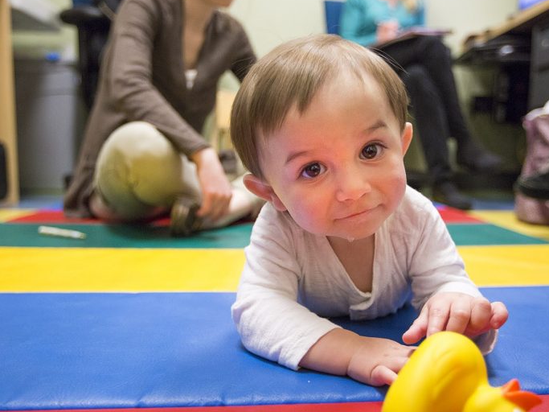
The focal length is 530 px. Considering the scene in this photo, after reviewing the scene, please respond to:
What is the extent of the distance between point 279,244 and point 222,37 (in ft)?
3.83

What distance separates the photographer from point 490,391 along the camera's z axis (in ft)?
1.24

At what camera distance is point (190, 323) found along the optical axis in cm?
68

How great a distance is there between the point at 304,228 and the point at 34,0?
2.46m

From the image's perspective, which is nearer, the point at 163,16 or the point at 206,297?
the point at 206,297

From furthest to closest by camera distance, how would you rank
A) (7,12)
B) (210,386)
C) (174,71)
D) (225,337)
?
1. (7,12)
2. (174,71)
3. (225,337)
4. (210,386)

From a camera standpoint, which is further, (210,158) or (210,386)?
(210,158)

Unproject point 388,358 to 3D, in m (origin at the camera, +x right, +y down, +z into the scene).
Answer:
(0.11, 0.14, 0.49)

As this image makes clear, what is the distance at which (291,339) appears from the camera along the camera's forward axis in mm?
528

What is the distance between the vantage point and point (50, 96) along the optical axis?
9.44 feet

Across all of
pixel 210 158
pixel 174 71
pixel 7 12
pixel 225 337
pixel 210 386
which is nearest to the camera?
pixel 210 386

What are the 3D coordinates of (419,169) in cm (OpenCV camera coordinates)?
(82, -21, 297)

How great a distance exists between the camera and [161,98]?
1.36m

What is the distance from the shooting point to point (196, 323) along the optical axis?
68 centimetres

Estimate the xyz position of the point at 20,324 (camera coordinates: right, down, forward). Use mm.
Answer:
(-323, 151, 676)

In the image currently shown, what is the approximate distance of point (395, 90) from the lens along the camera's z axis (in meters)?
0.54

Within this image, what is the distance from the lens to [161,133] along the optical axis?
133cm

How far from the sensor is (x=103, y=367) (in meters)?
0.54

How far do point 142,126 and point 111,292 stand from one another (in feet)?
1.90

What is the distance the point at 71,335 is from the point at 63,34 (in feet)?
8.88

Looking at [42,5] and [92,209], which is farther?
[42,5]

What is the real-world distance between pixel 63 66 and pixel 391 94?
2.70 meters

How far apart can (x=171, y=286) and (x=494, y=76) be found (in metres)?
2.60
